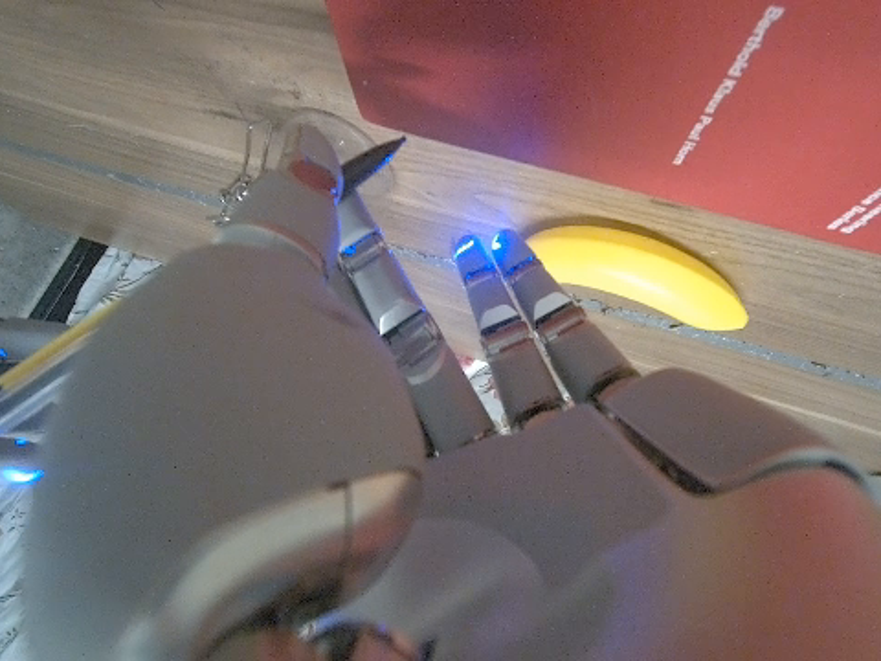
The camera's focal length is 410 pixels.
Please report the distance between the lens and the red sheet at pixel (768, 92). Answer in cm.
12.5 cm or so.
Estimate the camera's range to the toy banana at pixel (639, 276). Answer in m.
0.248 m or so.
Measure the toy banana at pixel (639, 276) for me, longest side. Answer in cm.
It comes to about 14.1 cm.
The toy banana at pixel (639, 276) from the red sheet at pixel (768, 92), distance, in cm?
12.9 cm
